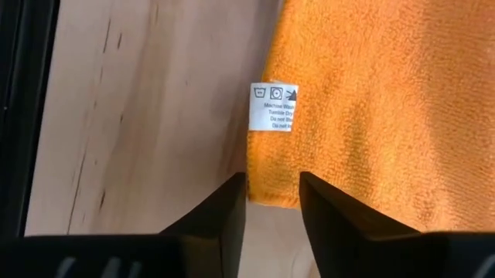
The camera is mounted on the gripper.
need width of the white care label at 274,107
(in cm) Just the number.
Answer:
1.9
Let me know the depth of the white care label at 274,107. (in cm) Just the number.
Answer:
10.2
